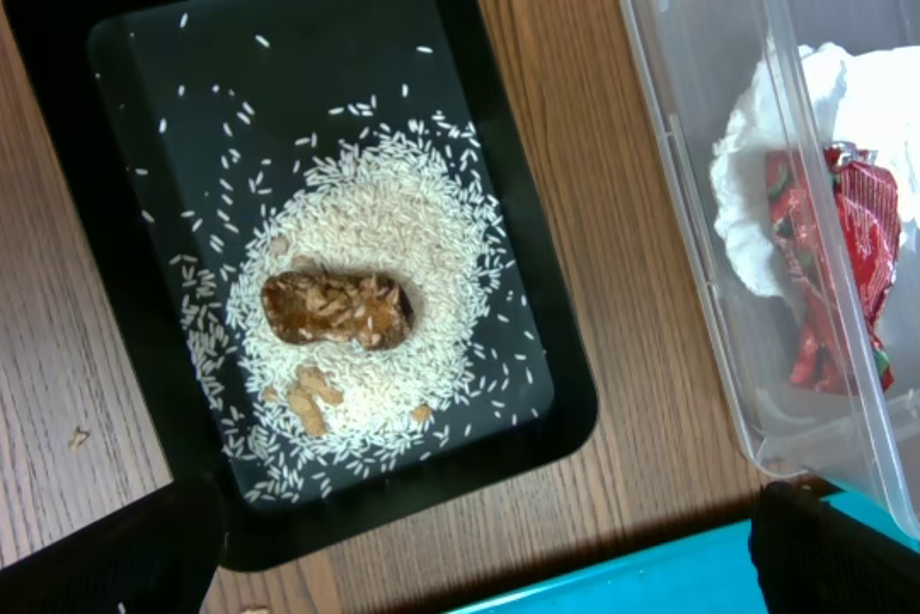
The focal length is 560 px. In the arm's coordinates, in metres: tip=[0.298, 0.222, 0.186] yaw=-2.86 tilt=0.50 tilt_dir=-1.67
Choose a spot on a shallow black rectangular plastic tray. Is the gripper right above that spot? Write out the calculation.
Shallow black rectangular plastic tray: pixel (67, 31)
Spot straight below the gripper: (414, 377)
Offset right in the image: about -0.156 m
Offset up in the image: about 0.158 m
Image right, in the arm's axes = (cos(yaw), sin(yaw)) = (cos(-2.86), sin(-2.86)) = (-0.961, -0.278)
Image up, in the arm's axes = (-sin(yaw), cos(yaw)) = (0.278, -0.961)
Move = offset right * image right + offset up * image up = -0.156 * (-0.961, -0.278) + 0.158 * (0.278, -0.961) = (0.194, -0.108) m
Target = tip + move = (0.298, 0.222) + (0.194, -0.108) = (0.492, 0.114) m
Length of the move = sqrt(0.194^2 + (-0.108)^2) = 0.222 m
Lined up (within 0.02 m)? 0.222 >= 0.02, so no
